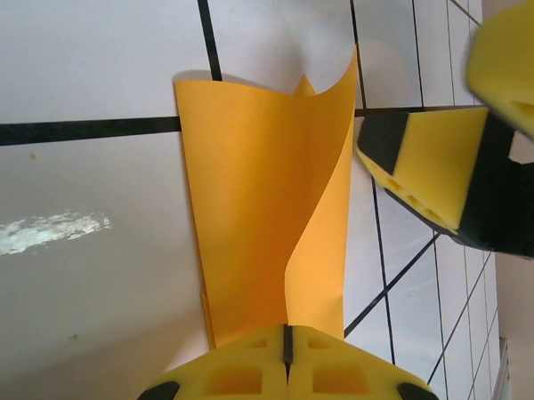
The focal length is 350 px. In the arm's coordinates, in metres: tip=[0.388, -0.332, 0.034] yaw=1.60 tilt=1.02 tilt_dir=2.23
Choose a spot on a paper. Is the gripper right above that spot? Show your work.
Paper: pixel (268, 153)
Spot straight below the gripper: (231, 330)
Error right in the picture: about 0.014 m
Error up in the picture: about 0.057 m
Picture right, in the arm's axes = (cos(yaw), sin(yaw)) = (cos(1.60), sin(1.60)) = (-0.029, 1.000)
Picture up, in the arm's axes = (-sin(yaw), cos(yaw)) = (-1.000, -0.029)
Move = error right * picture right + error up * picture up = 0.014 * (-0.029, 1.000) + 0.057 * (-1.000, -0.029) = (-0.057, 0.012) m
Target = tip + move = (0.388, -0.332) + (-0.057, 0.012) = (0.331, -0.320) m
Distance to move = sqrt((-0.057)^2 + 0.012^2) = 0.058 m
Lined up (within 0.02 m)? 0.058 >= 0.02, so no
